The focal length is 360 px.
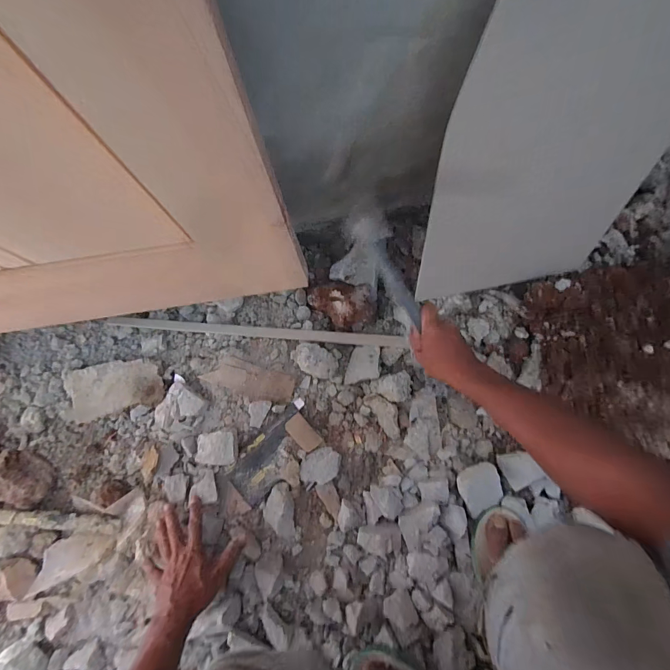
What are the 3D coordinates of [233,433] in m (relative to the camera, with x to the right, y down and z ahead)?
(-0.183, 0.175, 0.659)

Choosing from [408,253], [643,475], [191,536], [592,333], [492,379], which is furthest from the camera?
[408,253]

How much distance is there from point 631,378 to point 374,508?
496 mm

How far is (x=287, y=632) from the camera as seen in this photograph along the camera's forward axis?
0.596 metres

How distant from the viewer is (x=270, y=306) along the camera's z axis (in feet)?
2.440

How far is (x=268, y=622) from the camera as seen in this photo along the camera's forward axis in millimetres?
598

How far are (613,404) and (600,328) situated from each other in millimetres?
135

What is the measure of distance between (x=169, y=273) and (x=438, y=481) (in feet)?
1.881

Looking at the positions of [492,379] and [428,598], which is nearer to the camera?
[492,379]

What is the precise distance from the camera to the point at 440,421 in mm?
697

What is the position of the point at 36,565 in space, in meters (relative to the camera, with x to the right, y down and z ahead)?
(-0.506, 0.389, 0.636)

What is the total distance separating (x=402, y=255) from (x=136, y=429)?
24.49 inches

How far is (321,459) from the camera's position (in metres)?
0.654

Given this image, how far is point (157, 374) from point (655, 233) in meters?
1.021

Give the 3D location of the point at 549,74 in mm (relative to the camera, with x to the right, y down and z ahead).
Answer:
(343, -419, 561)

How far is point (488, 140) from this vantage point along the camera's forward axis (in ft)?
2.260

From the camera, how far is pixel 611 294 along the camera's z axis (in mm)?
645

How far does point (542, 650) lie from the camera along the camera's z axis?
0.242 metres

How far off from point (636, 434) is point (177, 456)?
0.803 m

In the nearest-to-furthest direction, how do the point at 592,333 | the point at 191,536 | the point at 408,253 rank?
the point at 191,536, the point at 592,333, the point at 408,253

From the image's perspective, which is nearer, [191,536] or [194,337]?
[191,536]

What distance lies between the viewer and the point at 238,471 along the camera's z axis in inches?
25.31

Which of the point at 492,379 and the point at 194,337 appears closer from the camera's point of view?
the point at 492,379
